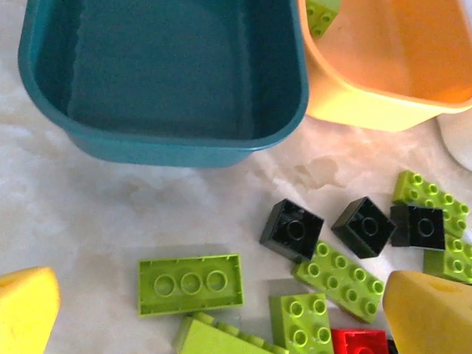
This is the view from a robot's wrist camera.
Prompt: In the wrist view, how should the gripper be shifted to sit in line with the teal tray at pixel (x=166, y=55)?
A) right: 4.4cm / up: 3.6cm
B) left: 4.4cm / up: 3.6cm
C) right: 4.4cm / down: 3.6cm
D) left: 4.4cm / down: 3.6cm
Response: B

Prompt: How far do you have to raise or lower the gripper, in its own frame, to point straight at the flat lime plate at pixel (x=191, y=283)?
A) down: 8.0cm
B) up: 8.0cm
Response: A

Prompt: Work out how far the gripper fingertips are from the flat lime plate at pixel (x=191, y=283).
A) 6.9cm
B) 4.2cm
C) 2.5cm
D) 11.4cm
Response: D

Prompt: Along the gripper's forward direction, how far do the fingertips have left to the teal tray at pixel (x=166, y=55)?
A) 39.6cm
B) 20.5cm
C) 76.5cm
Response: B

